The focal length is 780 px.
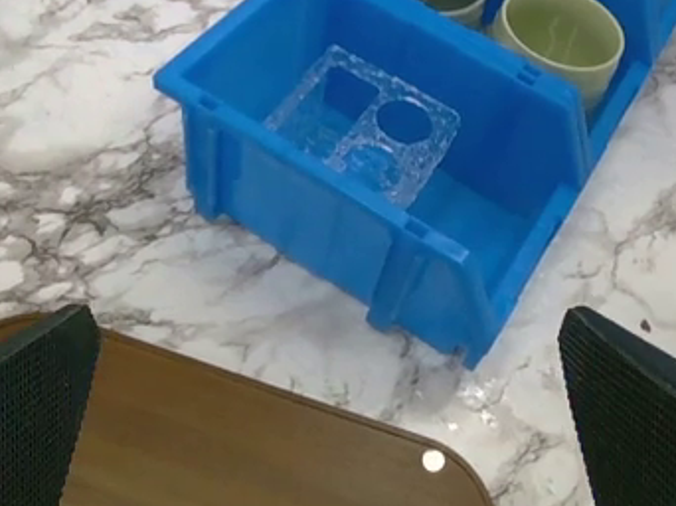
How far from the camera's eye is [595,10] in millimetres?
563

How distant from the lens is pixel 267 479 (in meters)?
0.413

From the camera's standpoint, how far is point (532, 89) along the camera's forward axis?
1.552 ft

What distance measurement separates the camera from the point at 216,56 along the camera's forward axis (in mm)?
456

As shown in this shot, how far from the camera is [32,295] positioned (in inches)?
18.78

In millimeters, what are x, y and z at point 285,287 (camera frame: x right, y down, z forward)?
(-34, 22, 505)

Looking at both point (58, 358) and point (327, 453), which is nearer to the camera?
point (58, 358)

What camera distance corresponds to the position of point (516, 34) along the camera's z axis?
58.1cm

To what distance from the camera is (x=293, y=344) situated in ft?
1.589

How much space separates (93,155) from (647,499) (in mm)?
491

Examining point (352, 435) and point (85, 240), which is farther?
point (85, 240)

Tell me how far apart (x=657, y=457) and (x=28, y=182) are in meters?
0.490

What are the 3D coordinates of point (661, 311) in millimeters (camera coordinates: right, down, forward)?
(226, 41, 536)

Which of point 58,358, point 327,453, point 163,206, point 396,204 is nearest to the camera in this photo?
point 58,358

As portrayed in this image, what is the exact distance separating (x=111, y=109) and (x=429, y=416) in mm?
311

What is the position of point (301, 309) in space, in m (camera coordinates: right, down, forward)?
(-0.023, 0.036, 0.497)

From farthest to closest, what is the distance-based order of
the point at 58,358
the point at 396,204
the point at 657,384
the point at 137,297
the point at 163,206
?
the point at 163,206, the point at 137,297, the point at 396,204, the point at 58,358, the point at 657,384

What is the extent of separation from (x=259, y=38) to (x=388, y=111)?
0.306 ft

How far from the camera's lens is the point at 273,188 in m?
0.458

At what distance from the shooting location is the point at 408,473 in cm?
42.5

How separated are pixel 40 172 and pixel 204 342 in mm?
168

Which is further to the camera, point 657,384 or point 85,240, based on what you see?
point 85,240

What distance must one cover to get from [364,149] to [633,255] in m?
0.229
